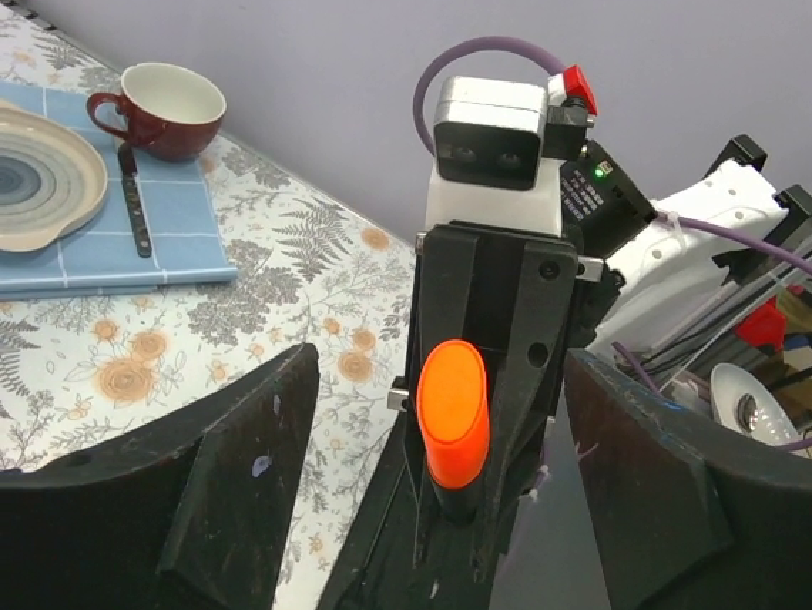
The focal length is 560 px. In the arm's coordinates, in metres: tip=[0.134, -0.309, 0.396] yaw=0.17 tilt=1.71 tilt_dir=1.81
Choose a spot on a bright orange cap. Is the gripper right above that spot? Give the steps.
Bright orange cap: at (453, 378)
Spot straight below the gripper: below the picture
Offset right in the picture: about -0.003 m
Offset up in the picture: about -0.019 m (measured parallel to the ground, though from here the point appears above the landing spot)
Picture right, in the arm's axes = (cos(yaw), sin(yaw)) = (cos(0.17), sin(0.17)) = (0.986, 0.169)
Picture up, in the arm's axes = (-sin(yaw), cos(yaw)) = (-0.169, 0.986)
Move = offset right * picture right + offset up * picture up = -0.003 * (0.986, 0.169) + (-0.019) * (-0.169, 0.986) = (0.000, -0.019) m
Goal = tip + move = (0.134, -0.309) + (0.000, -0.019) = (0.134, -0.328) m
Distance to move = sqrt(0.000^2 + (-0.019)^2) = 0.019 m
Lined up (within 0.02 m)? 0.019 < 0.02, so yes
